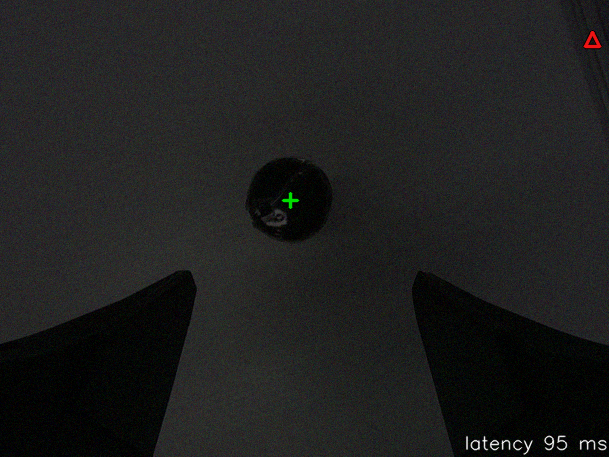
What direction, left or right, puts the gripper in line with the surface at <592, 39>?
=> Right.
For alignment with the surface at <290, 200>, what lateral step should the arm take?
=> Left 0.005 meters.
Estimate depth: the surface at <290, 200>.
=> 0.174 meters.
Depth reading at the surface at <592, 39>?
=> 0.291 meters.
